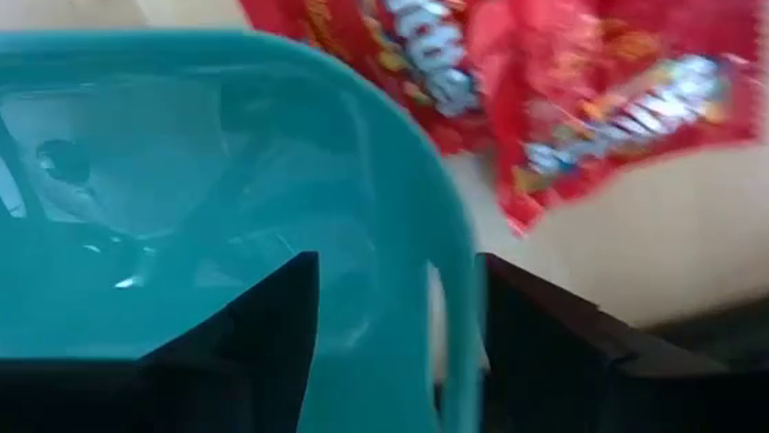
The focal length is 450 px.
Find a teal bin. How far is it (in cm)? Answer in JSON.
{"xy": [142, 159], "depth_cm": 14.7}
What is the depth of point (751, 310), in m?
0.158
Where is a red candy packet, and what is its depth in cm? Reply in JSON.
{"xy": [626, 87], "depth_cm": 11.9}
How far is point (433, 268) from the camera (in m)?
0.154
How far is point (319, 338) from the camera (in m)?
0.175
